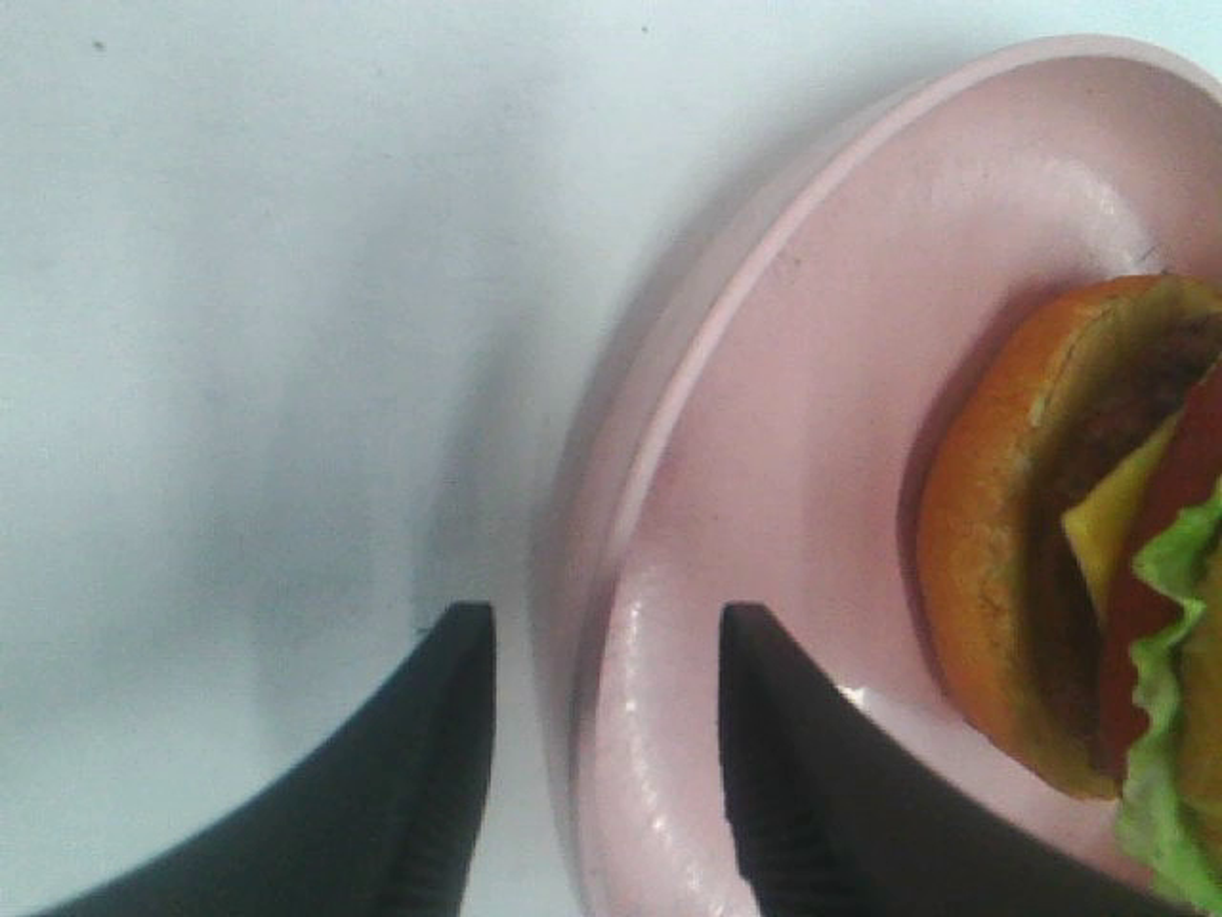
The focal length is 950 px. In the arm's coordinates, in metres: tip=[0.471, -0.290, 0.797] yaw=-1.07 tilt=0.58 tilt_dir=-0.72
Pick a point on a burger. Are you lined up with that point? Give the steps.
Burger: pixel (1041, 554)
Going straight down, the gripper lands at: (485, 583)
Offset right in the image ≈ 0.087 m
Offset up in the image ≈ 0.000 m
Image right, in the arm's axes = (cos(yaw), sin(yaw)) = (cos(-1.07), sin(-1.07)) = (0.480, -0.877)
Image up, in the arm's axes = (-sin(yaw), cos(yaw)) = (0.877, 0.480)
Move = offset right · image right + offset up · image up = 0.087 · (0.480, -0.877) + 0.000 · (0.877, 0.480) = (0.042, -0.076) m
New position = tip + move = (0.471, -0.290) + (0.042, -0.076) = (0.513, -0.366) m
Length of the move = √(0.042² + (-0.076)²) = 0.087 m
Lined up (within 0.02 m)? 0.087 ≥ 0.02, so no
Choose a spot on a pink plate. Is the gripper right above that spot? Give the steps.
Pink plate: pixel (821, 365)
Going straight down, the gripper lands at: (485, 583)
Offset right in the image ≈ 0.067 m
Offset up in the image ≈ 0.031 m
Image right, in the arm's axes = (cos(yaw), sin(yaw)) = (cos(-1.07), sin(-1.07)) = (0.480, -0.877)
Image up, in the arm's axes = (-sin(yaw), cos(yaw)) = (0.877, 0.480)
Move = offset right · image right + offset up · image up = 0.067 · (0.480, -0.877) + 0.031 · (0.877, 0.480) = (0.059, -0.044) m
New position = tip + move = (0.471, -0.290) + (0.059, -0.044) = (0.530, -0.334) m
Length of the move = √(0.059² + (-0.044)²) = 0.074 m
Lined up (within 0.02 m)? 0.074 ≥ 0.02, so no
